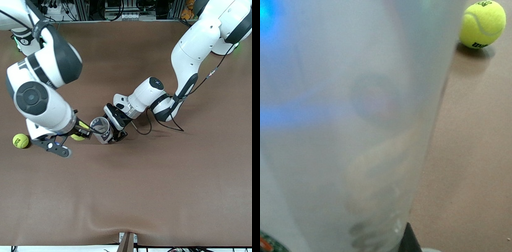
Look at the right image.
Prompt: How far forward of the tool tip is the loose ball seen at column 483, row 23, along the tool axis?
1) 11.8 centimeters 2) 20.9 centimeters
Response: 2

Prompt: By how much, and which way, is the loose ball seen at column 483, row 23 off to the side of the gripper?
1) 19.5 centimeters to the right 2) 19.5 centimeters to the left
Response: 1

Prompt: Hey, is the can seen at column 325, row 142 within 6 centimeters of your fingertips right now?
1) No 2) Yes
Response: 1

